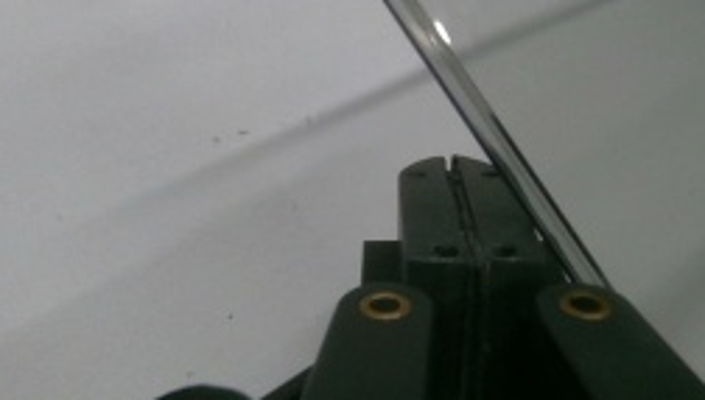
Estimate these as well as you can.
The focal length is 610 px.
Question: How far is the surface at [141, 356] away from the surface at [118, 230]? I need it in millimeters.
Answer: about 25 mm

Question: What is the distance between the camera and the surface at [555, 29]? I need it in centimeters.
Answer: about 17.7 cm

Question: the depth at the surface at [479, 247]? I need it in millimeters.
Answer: about 81 mm

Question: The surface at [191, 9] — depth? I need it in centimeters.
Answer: about 15.2 cm

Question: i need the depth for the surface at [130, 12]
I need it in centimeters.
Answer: about 14.8 cm

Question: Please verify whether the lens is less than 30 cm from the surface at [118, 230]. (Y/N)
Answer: Y

